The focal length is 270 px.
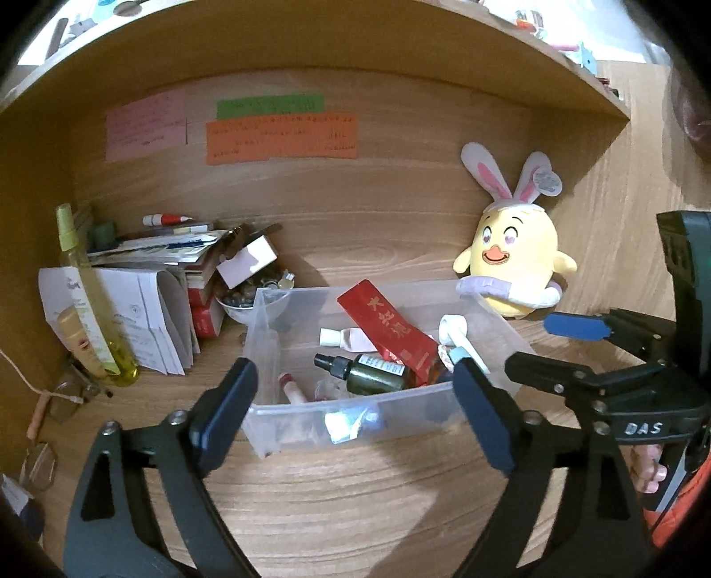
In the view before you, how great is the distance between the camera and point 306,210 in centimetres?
37.5

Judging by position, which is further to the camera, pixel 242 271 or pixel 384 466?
pixel 242 271

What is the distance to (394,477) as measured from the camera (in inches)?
7.34

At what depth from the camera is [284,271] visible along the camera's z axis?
36.8 cm

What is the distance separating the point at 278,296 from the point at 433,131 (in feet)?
1.066

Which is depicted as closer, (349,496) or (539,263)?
(349,496)

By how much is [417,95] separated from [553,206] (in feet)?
0.934

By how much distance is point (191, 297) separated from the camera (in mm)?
279

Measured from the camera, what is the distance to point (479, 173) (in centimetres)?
37.6

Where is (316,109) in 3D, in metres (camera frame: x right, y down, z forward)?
(-0.053, -0.238, 0.308)

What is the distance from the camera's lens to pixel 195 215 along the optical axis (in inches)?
13.19

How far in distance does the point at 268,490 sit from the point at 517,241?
406 mm

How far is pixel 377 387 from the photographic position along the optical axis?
0.774 feet

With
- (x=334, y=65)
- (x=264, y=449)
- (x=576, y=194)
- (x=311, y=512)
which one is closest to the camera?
(x=311, y=512)

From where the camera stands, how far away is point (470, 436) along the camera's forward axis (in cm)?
21.9

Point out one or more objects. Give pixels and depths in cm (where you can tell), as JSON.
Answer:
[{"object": "red tea pouch", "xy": [387, 331], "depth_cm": 28.4}, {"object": "yellow spray bottle", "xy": [89, 302]}, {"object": "yellow bunny-eared plush", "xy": [516, 266], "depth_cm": 33.0}, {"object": "clear plastic bin", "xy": [311, 427]}, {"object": "dark green bottle", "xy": [373, 375], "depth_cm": 23.9}]

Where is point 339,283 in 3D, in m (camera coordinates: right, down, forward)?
(-0.026, -0.007, 0.441)

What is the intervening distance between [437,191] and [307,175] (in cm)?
20.2
